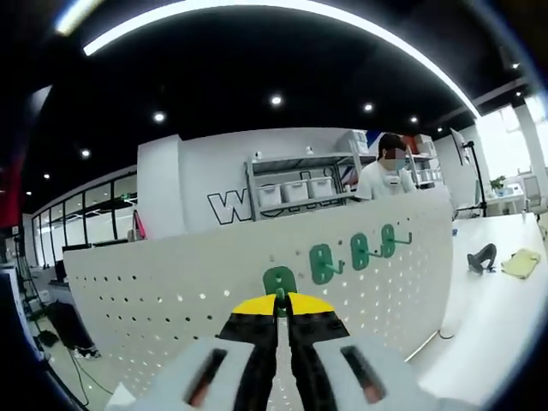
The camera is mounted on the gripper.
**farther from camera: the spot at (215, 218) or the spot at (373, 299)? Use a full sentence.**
In terms of distance to the camera, between the spot at (215, 218) and the spot at (373, 299) the larger belongs to the spot at (215, 218).

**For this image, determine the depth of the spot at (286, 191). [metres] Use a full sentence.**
The z-distance from the camera to the spot at (286, 191) is 2.18 meters.

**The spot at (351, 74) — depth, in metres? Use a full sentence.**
In camera coordinates, the spot at (351, 74) has a depth of 2.01 meters.

